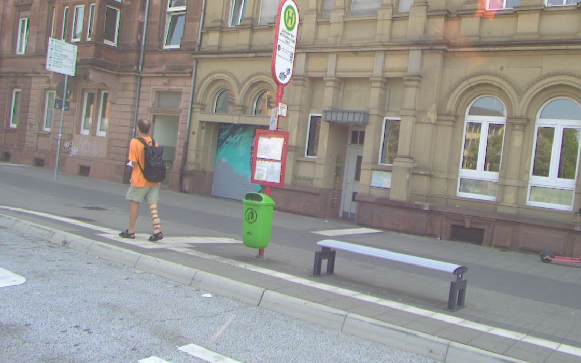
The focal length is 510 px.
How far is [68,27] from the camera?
21.3m

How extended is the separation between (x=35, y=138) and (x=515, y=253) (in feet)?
72.1

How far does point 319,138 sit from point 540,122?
6.65 metres

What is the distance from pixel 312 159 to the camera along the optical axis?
1506cm

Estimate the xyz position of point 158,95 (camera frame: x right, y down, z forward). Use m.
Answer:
(-5.01, -3.18, 20.18)

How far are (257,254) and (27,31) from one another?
77.8ft

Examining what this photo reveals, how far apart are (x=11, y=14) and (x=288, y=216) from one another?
67.3 ft

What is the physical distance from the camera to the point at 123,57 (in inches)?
821

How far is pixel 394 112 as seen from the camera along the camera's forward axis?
14.0 metres

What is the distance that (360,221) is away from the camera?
45.6ft

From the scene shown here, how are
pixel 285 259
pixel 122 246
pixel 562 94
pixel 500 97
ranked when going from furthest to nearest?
pixel 500 97 > pixel 562 94 > pixel 285 259 > pixel 122 246

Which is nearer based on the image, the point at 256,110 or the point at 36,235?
the point at 36,235

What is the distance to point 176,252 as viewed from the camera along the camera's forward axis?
7.01 m

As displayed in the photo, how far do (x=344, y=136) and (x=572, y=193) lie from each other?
6.55 meters

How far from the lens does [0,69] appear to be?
88.8ft

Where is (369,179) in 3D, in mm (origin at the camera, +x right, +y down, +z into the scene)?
(2183, -42, 13885)

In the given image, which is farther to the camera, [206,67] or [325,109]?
[206,67]

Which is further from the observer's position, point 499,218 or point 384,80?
point 384,80

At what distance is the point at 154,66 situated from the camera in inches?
789

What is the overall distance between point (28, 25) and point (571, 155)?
88.9ft

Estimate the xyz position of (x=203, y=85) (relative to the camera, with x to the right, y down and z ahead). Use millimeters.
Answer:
(-3006, -3257, 18419)

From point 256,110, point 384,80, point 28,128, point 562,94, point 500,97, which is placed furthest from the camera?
point 28,128

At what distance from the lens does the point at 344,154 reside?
15.6 m
